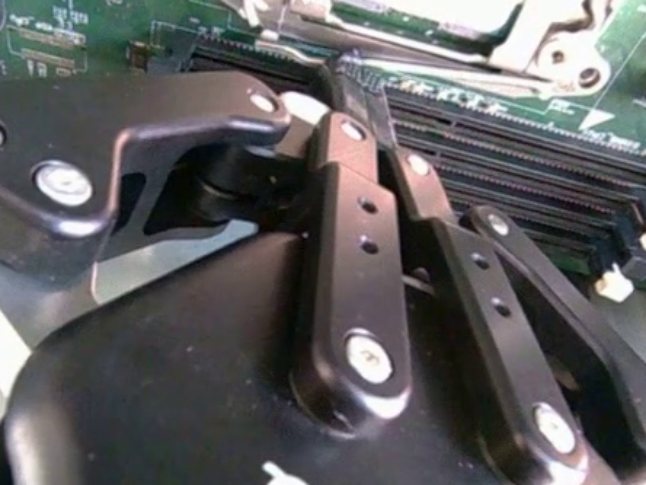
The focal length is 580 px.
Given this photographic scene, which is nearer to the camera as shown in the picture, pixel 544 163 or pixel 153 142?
pixel 153 142

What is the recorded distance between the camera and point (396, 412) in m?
0.063

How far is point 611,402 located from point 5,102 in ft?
0.312

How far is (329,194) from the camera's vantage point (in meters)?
0.089

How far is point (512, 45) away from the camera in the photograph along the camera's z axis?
139 millimetres

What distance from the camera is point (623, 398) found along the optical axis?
8.7 centimetres

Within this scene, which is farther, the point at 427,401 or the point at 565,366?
the point at 565,366

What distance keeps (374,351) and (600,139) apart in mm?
124

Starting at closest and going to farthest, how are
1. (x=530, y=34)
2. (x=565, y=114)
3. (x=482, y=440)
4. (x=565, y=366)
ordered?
1. (x=482, y=440)
2. (x=565, y=366)
3. (x=530, y=34)
4. (x=565, y=114)

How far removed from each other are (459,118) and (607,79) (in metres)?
0.036

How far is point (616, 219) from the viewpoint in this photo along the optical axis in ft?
0.574

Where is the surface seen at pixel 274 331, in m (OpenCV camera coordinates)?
(-0.006, 0.011, 0.068)

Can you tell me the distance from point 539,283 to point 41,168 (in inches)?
3.17

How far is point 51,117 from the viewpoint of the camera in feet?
0.250

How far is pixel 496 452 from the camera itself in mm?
67

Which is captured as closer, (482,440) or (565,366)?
(482,440)

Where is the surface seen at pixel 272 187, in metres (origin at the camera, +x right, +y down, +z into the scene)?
(-0.009, -0.010, 0.107)

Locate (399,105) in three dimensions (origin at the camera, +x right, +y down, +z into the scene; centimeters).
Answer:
(2.0, -3.6, 15.6)

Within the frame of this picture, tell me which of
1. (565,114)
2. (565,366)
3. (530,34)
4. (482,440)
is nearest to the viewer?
(482,440)

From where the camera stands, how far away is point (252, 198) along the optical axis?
10.8cm

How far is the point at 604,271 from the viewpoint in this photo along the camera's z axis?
176mm
